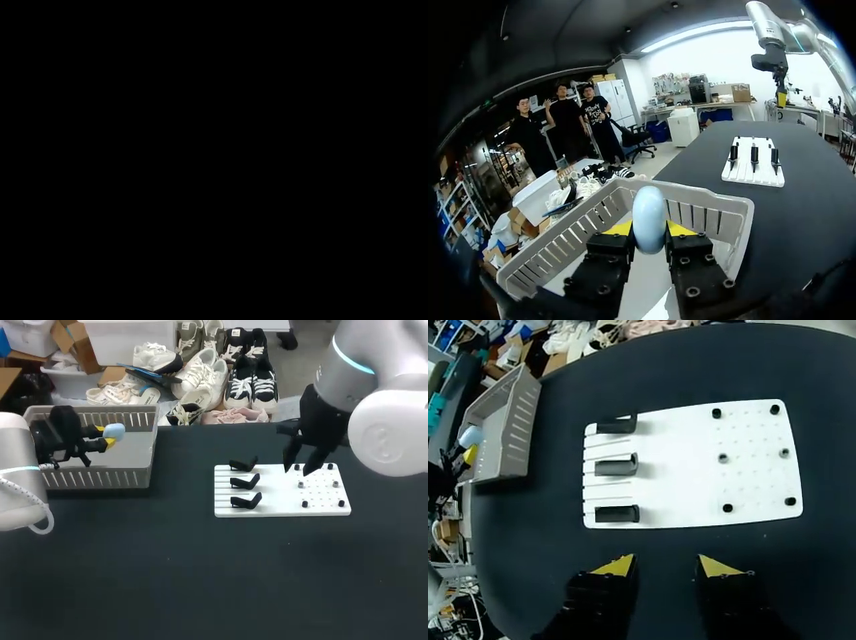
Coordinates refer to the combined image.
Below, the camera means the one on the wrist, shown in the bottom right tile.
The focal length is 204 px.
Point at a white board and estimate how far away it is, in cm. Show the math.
Location: (692, 478)
Endpoints: (684, 406), (694, 526)
Span in the image = √((694 - 684)² + (526 - 406)²) = 120 px
Actual span ≈ 15.9 cm
Depth = focal length × actual span / span in the image = 204 × 15.9 / 120 = 27.0 cm
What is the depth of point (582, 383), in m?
0.33
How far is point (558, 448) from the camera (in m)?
0.32
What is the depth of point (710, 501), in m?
0.24
